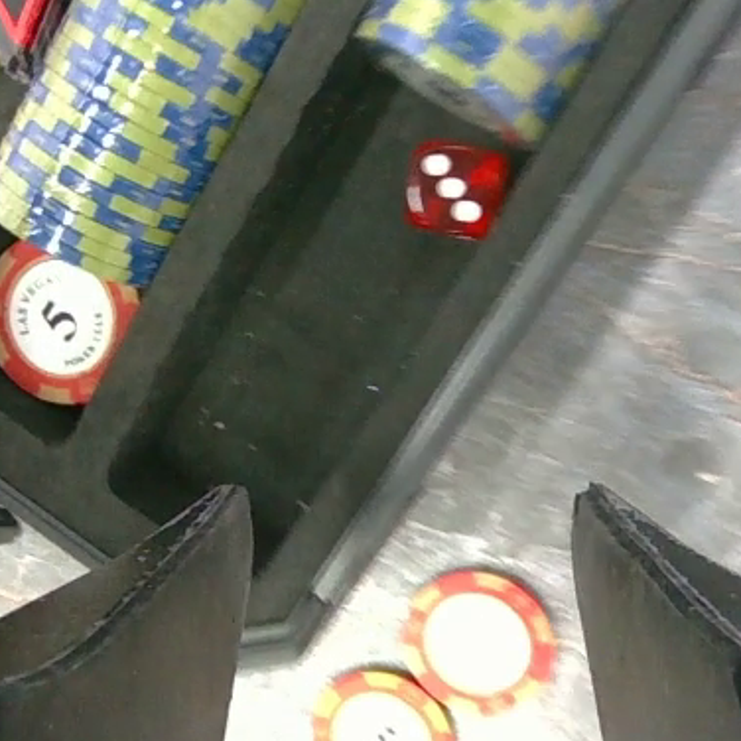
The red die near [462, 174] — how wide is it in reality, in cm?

approx. 1.9cm

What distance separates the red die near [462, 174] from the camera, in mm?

approx. 166mm

